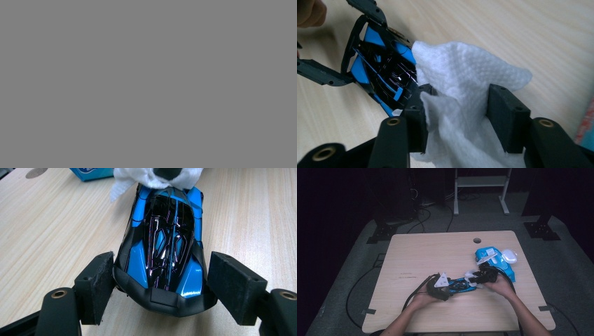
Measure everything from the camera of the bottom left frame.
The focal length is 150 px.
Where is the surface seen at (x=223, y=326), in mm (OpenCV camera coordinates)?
(55, 54, 110)

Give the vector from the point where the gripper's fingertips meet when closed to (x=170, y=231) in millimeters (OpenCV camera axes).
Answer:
(4, -21, -17)

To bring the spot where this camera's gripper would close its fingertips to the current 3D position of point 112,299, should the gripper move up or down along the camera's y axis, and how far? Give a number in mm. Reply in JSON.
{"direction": "down", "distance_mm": 35}

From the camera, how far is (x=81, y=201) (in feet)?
0.75

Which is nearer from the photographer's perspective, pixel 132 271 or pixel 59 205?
pixel 132 271

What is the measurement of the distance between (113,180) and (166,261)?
20.6cm

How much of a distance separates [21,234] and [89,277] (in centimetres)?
21.8

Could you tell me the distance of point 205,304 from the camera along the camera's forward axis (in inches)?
3.29

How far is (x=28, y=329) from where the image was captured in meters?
0.06

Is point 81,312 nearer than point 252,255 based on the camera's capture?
Yes

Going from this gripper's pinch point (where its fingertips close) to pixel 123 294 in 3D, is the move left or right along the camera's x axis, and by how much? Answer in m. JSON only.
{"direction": "left", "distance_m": 0.032}

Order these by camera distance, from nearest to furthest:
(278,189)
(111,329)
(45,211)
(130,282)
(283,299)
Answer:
(283,299)
(130,282)
(111,329)
(278,189)
(45,211)

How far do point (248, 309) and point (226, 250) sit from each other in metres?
0.09

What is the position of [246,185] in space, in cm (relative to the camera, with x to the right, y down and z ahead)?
(11.7, -8.1, 18.1)

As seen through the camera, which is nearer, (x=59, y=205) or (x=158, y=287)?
(x=158, y=287)

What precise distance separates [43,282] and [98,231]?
0.08m

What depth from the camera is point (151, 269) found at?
8.6 cm

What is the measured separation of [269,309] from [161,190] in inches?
3.75

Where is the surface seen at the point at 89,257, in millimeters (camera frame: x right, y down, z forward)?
(-65, 6, 169)

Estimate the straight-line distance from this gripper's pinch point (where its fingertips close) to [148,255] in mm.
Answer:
26

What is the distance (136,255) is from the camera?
3.47 inches

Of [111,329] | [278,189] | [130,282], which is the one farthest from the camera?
[278,189]

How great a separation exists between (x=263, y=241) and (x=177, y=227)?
0.314ft

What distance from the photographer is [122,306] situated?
133 millimetres

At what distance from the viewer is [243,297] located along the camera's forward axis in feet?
0.22

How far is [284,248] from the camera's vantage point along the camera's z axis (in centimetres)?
13.1

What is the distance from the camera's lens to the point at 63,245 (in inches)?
7.33
